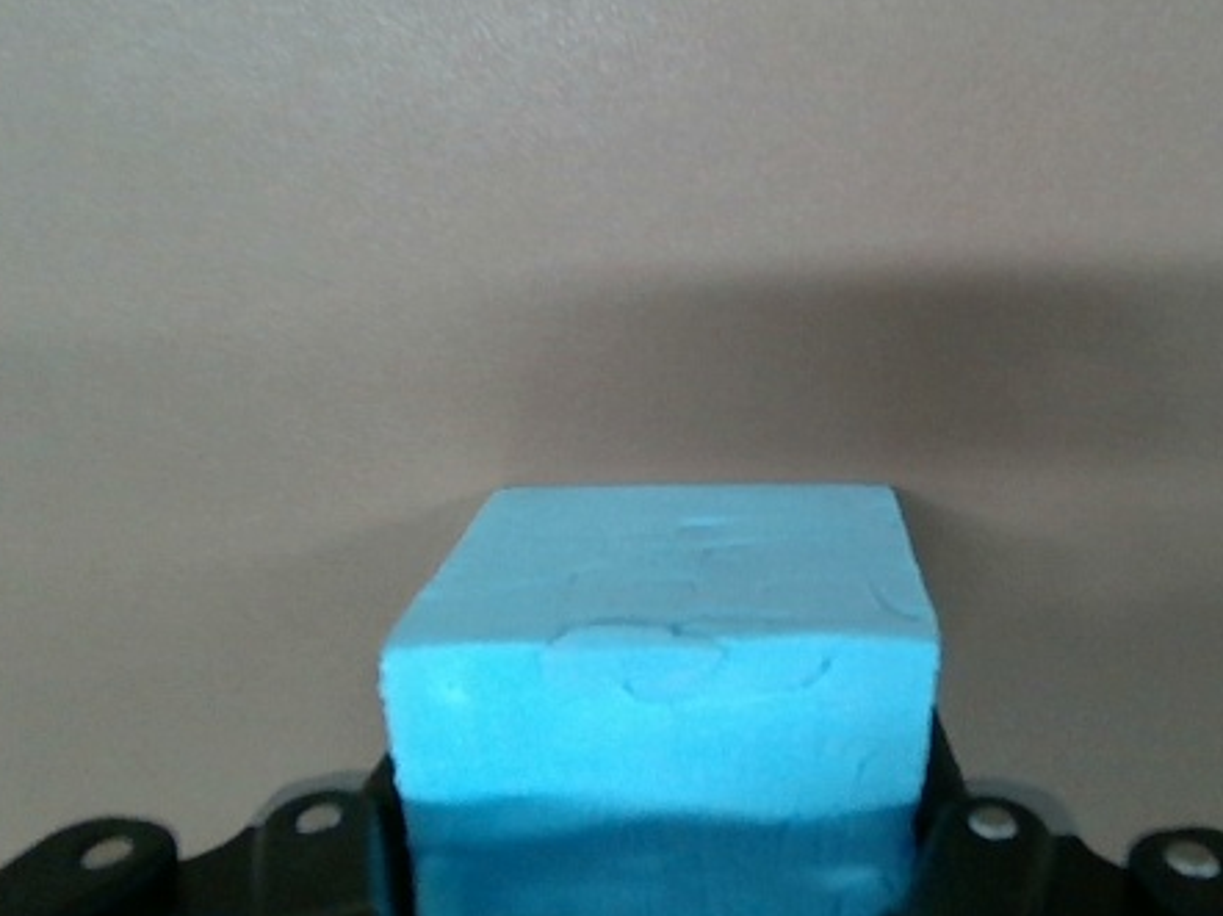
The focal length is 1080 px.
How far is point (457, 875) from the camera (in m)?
0.118
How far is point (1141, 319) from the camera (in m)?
0.165
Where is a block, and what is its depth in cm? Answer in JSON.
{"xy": [659, 693], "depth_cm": 11.4}
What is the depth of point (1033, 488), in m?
0.170
